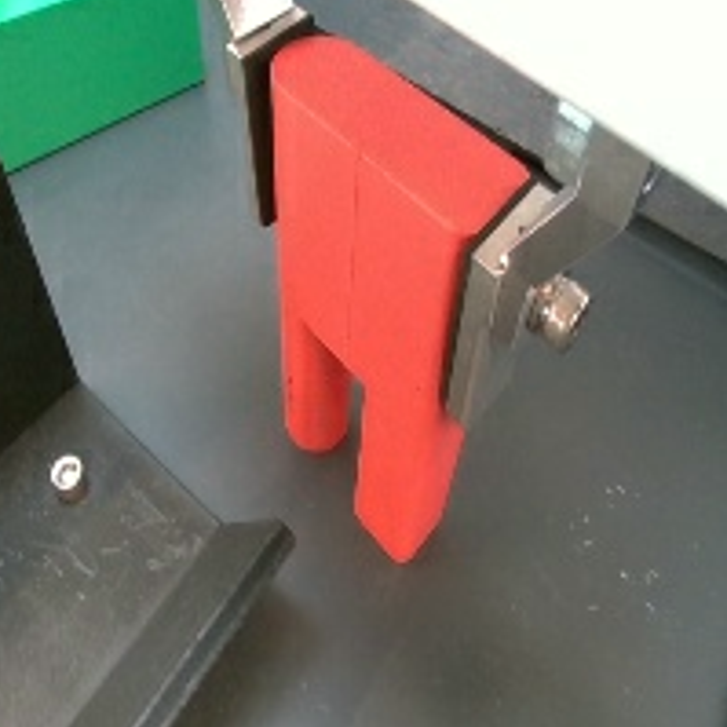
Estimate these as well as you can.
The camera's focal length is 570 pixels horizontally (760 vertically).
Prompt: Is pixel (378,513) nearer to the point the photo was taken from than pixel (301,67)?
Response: nope

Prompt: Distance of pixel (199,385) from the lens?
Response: about 210 mm

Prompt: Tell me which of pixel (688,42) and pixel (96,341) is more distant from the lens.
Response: pixel (96,341)

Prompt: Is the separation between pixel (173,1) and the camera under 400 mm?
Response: yep

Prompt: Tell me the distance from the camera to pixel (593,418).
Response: about 216 mm

